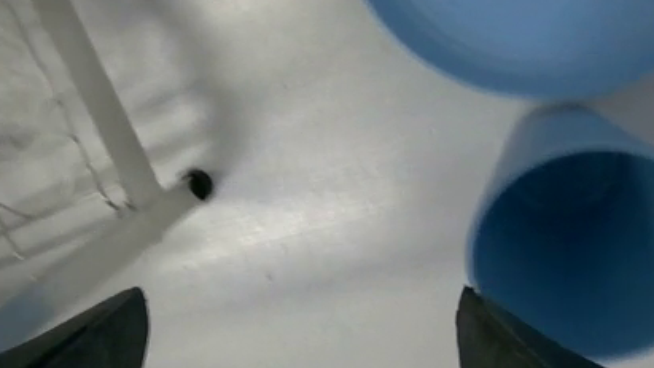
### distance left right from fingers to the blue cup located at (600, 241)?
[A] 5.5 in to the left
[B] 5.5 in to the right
B

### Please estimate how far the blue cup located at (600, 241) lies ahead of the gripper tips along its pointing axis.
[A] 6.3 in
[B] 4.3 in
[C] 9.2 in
B

